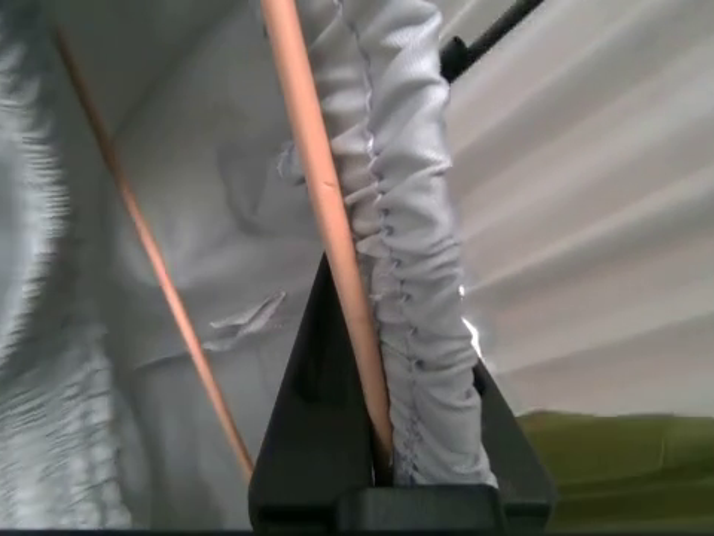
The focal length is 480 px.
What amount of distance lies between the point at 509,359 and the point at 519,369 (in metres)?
0.044

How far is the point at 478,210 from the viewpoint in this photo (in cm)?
153.7

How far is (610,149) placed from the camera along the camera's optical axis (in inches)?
47.34

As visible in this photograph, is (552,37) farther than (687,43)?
Yes

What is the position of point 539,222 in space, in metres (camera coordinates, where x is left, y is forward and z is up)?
(-0.503, 1.359, 0.126)

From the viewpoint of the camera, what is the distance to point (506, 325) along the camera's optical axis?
4.747 ft

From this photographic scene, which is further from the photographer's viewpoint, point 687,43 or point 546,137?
point 546,137

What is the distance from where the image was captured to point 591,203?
1.239 meters

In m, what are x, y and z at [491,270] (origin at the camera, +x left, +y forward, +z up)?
(-0.407, 1.483, -0.006)

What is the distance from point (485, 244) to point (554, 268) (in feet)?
0.810

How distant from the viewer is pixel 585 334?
124.5 cm

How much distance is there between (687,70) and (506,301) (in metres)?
0.694

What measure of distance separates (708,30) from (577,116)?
1.006 ft

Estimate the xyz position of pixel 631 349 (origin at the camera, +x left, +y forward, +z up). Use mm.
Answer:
(-640, 1153, -189)

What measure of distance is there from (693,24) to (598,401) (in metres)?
0.873

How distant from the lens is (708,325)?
1.027 m

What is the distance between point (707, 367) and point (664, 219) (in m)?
0.324

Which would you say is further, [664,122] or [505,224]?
[505,224]

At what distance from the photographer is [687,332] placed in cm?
105.7

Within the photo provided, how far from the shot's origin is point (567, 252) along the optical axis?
4.193 ft

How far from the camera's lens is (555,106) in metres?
1.297
